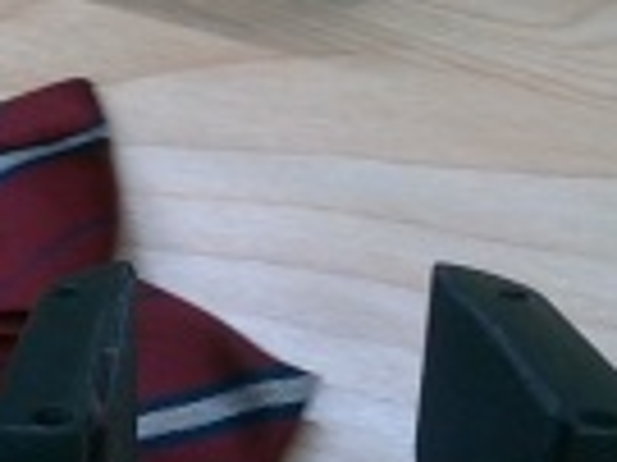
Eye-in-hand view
The distance from the camera to the point at <139, 157> exceeds that to the point at <89, 404> by 9.3 cm.
The point at <386, 52> appears at a camera distance of 17.6 cm.
From the viewpoint of this photo, the point at <57, 221> is 14.2 cm away.
The image puts the point at <514, 198> at a depth of 15.8 cm.
The z-distance from the camera to the point at <587, 418> is 7.4 cm.
The distance between the lens and the point at <495, 89> is 17.0 cm.
